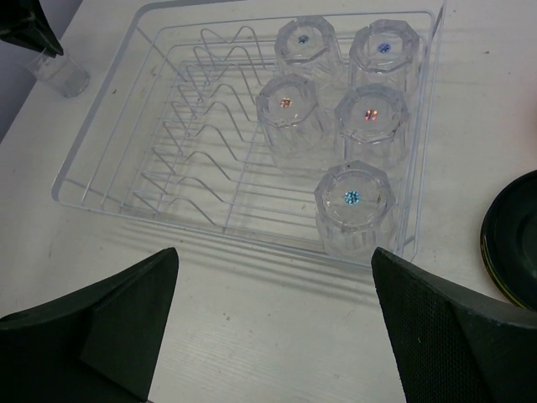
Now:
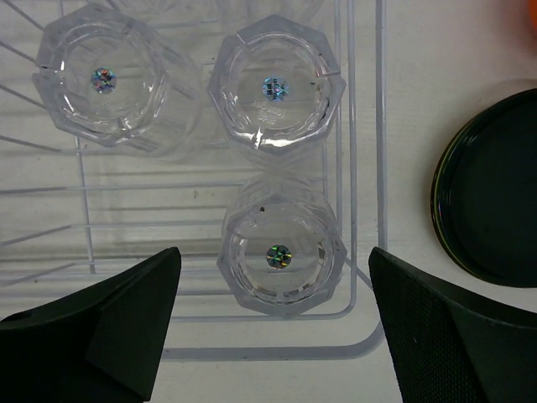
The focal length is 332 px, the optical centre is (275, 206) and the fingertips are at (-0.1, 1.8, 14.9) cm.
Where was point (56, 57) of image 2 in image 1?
[269, 91]
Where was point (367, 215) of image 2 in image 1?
[427, 247]
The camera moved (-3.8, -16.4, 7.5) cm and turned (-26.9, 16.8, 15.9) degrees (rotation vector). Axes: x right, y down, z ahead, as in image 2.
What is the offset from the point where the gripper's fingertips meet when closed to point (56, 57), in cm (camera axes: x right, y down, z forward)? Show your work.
Same point in image 1: (269, 91)
Lens distortion: small
With the camera's turn undone = (269, 91) rotated by (26.9, -16.8, -15.9) degrees = (70, -131)
Shift in y = -131 - 57 = -188 px
Pixels from centre = -131 - 206 = -337 px
Depth = (focal length * move down - pixels from centre * move ahead) / shift = (332 * (-16.4) - (-337) * 7.5) / (-188) = (-5444.8 - (-2527.5)) / (-188) = -2917.3 / (-188) = 15.5 cm
Right of the camera ~ -10.4 cm
Down from the camera ~ -7.1 cm
From the fingertips = (right, down, depth) - fingertips = (-10.4, -7.1, 15.5) - (-0.1, 1.8, 14.9) = (-10.3, -8.9, 0.6) cm
Between the fingers? no
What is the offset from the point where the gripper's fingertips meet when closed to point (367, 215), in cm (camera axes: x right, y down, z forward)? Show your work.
Same point in image 1: (427, 247)
Lens distortion: small
With the camera's turn undone = (427, 247) rotated by (26.9, -16.8, -15.9) degrees = (310, 60)
Shift in y = 60 - 215 = -155 px
Pixels from centre = 60 - 206 = -146 px
Depth = (focal length * move down - pixels from centre * move ahead) / shift = (332 * (-16.4) - (-146) * 7.5) / (-155) = (-5444.8 - (-1095)) / (-155) = -4349.8 / (-155) = 28.1 cm
Right of the camera = (x - centre x) * depth / focal length = (367 - 275) * 28.1 / 332 = 7.8 cm
Down from the camera = (y - centre y) * depth / focal length = (215 - 206) * 28.1 / 332 = 0.8 cm
From the fingertips = (right, down, depth) - fingertips = (7.8, 0.8, 28.1) - (-0.1, 1.8, 14.9) = (7.9, -1.0, 13.2) cm
Between the fingers? no
